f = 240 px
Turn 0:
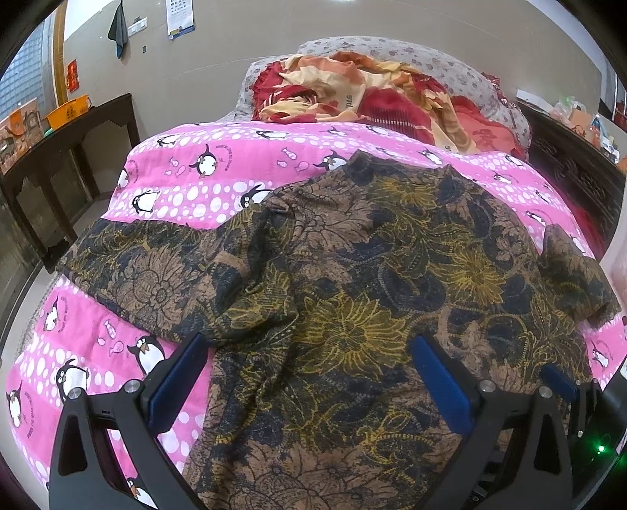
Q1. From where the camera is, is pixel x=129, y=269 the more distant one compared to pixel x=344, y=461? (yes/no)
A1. Yes

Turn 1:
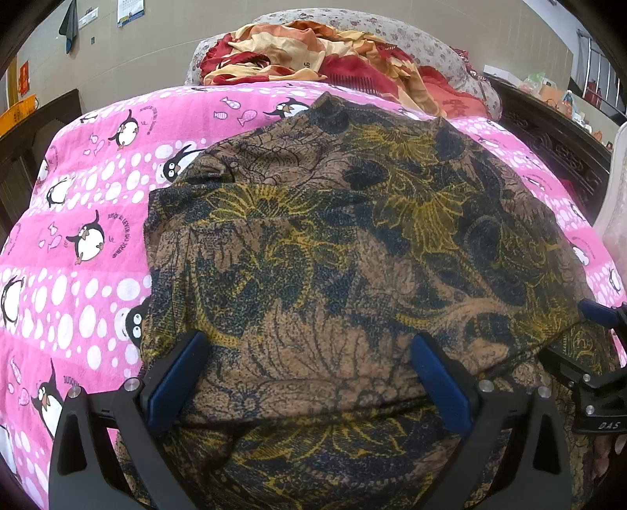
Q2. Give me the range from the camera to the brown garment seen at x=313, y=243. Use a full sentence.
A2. Seen from the camera, the brown garment seen at x=313, y=243 lies at a depth of 13.6 cm.

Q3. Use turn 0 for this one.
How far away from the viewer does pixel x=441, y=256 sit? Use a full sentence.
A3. The camera's distance to pixel x=441, y=256 comes out to 23.8 cm.

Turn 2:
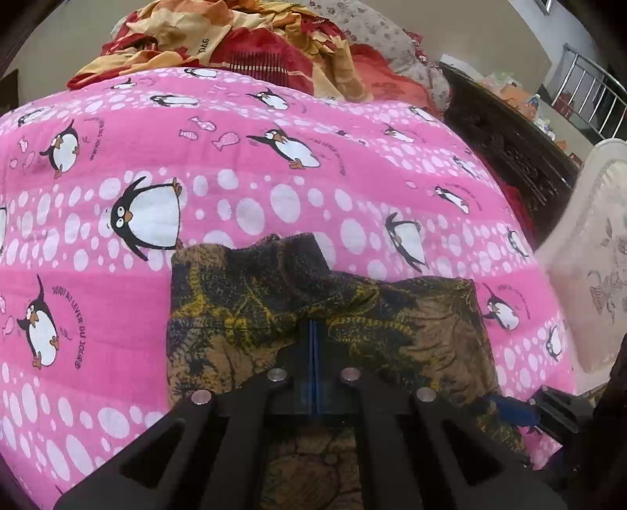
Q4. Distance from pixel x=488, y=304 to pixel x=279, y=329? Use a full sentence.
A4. Between pixel x=279, y=329 and pixel x=488, y=304, the distance is 20.4 cm.

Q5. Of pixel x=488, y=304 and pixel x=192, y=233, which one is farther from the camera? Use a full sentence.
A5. Comparing pixel x=488, y=304 and pixel x=192, y=233, the more distant object is pixel x=488, y=304.

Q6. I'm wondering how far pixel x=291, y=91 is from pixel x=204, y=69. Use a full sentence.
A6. The vector from pixel x=204, y=69 to pixel x=291, y=91 has a length of 13.6 cm.

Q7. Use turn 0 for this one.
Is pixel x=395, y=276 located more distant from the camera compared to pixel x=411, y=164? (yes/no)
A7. No

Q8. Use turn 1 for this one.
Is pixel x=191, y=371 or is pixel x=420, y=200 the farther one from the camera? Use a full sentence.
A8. Of pixel x=191, y=371 and pixel x=420, y=200, the one with the larger depth is pixel x=420, y=200.

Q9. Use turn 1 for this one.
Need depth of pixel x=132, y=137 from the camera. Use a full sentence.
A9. Along the camera's viewing axis, pixel x=132, y=137 is 17.5 cm out.

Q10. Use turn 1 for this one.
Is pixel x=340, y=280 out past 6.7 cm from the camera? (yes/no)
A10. Yes

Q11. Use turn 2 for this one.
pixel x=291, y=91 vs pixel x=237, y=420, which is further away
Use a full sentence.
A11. Between pixel x=291, y=91 and pixel x=237, y=420, the greater distance from the camera belongs to pixel x=291, y=91.

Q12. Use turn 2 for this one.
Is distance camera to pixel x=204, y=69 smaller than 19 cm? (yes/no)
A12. No

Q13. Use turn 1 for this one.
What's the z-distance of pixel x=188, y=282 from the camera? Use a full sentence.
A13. The image puts pixel x=188, y=282 at a depth of 11.1 cm.

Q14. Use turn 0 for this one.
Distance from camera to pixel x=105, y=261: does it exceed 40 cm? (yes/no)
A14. No

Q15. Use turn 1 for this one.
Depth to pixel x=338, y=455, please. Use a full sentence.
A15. The camera's distance to pixel x=338, y=455 comes out to 7.2 cm.

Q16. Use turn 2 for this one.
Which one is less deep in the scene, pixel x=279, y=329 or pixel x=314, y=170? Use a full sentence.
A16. From the camera's viewpoint, the closer of pixel x=279, y=329 and pixel x=314, y=170 is pixel x=279, y=329.

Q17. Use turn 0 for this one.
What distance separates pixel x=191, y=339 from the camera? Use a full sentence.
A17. Seen from the camera, pixel x=191, y=339 lies at a depth of 9.7 cm.

